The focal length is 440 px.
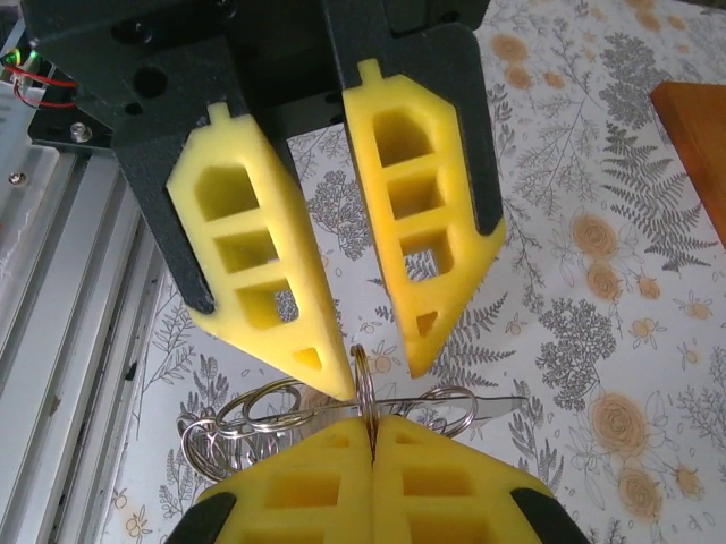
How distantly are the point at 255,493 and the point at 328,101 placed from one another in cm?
9.8

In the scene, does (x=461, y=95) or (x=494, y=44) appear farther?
(x=494, y=44)

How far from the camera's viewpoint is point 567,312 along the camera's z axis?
1.066 feet

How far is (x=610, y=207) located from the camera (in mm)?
375

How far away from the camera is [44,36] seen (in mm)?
75

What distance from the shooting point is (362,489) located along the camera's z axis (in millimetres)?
64

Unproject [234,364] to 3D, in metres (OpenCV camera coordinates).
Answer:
(-0.080, 0.056, 0.269)

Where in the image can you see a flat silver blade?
(477, 406)

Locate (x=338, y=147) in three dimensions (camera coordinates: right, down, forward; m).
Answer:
(-0.022, -0.098, 0.352)

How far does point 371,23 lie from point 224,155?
0.04 meters

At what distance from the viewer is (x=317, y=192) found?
1.087ft

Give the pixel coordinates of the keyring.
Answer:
(366, 380)

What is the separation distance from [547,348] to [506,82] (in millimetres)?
259

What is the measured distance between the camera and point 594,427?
0.29 meters

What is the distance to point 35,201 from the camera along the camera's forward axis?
0.29 m

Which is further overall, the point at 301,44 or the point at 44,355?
the point at 44,355

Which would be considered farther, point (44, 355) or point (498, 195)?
point (44, 355)

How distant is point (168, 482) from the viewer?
0.24 m
